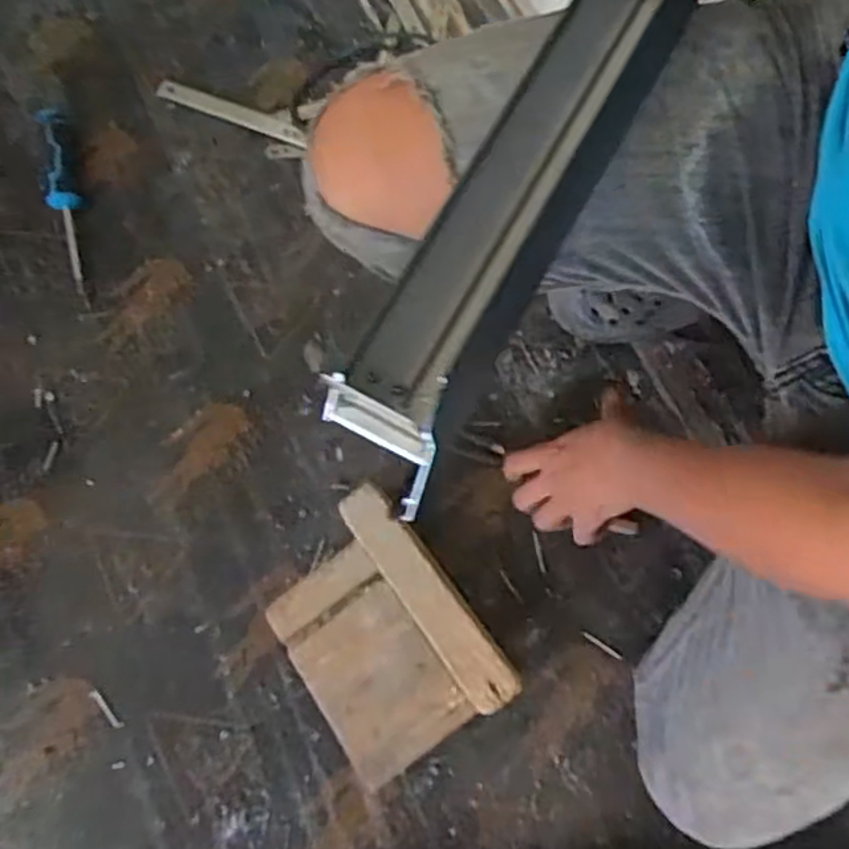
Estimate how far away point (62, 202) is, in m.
0.796
